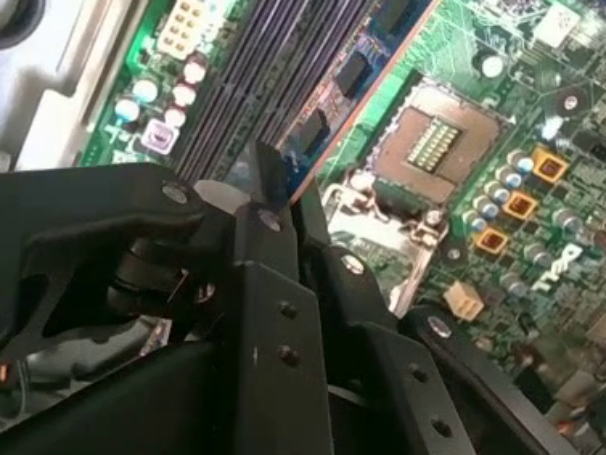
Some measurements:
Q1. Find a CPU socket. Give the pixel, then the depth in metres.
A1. 429,150, 0.248 m

